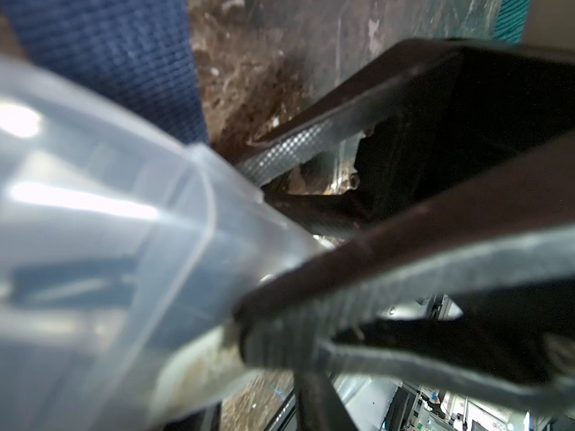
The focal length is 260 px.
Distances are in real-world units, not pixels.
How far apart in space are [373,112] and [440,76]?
0.064 feet

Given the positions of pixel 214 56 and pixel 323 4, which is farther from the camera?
pixel 323 4

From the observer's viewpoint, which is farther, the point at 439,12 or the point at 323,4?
the point at 439,12

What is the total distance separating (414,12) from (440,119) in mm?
119

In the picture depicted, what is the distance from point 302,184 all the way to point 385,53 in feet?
0.17

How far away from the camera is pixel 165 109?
0.06 meters

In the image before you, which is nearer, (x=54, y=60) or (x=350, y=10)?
(x=54, y=60)

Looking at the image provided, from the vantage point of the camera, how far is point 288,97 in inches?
3.58

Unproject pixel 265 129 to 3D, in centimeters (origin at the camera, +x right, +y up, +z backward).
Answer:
(-0.8, 2.7, -8.6)

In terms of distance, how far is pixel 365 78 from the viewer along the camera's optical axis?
2.89 inches

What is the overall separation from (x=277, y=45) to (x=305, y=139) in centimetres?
3.3

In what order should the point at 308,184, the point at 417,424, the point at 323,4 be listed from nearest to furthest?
the point at 323,4 → the point at 308,184 → the point at 417,424

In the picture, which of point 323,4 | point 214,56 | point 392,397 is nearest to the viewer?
point 214,56

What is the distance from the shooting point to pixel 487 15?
13.51 inches

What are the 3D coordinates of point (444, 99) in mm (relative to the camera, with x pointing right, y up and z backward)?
(44, 31, -79)

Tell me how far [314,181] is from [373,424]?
81mm

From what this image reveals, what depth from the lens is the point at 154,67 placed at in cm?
5.3

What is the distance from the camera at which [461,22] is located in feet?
0.84

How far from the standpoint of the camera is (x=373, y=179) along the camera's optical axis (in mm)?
95

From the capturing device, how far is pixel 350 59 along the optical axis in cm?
11.7

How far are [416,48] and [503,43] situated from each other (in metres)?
0.02

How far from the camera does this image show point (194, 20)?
0.190 ft

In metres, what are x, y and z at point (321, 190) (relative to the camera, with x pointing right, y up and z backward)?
(0.015, 0.012, -0.128)
